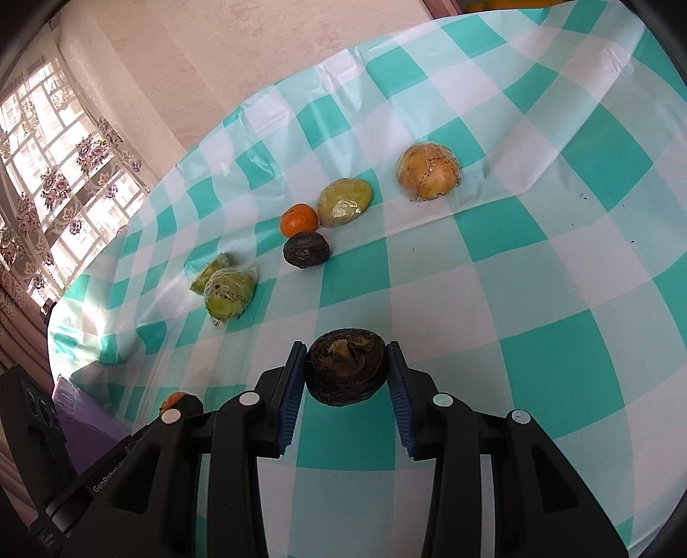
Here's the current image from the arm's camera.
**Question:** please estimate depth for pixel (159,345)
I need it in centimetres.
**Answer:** Depth: 31.6 cm.

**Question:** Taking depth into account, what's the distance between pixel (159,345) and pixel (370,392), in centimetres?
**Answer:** Approximately 36.0 cm.

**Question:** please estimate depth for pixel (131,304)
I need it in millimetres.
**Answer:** 327 mm, roughly.

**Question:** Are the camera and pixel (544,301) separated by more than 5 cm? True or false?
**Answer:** True

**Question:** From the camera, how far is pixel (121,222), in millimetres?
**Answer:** About 968 mm.

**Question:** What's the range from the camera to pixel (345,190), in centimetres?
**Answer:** Close to 25.0 cm.

